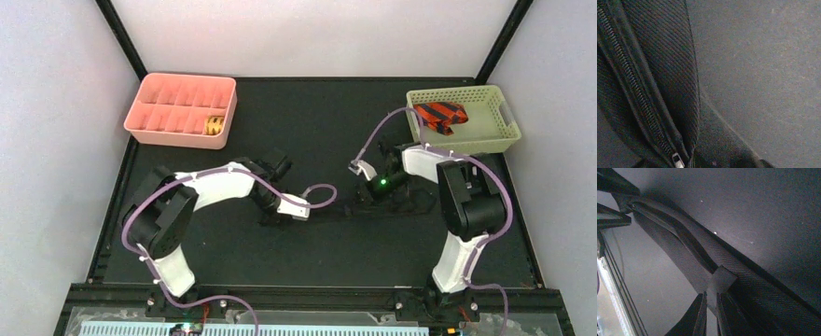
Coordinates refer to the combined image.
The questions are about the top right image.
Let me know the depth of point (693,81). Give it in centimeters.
I'd estimate 8.6 centimeters.
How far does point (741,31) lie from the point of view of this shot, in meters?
Point (741,31) sits about 0.094 meters away.
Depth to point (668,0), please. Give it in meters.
Maybe 0.085 meters.
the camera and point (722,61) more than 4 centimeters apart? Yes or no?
Yes
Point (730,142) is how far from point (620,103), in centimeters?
Roughly 5.4 centimeters in a straight line.
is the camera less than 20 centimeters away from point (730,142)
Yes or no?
Yes
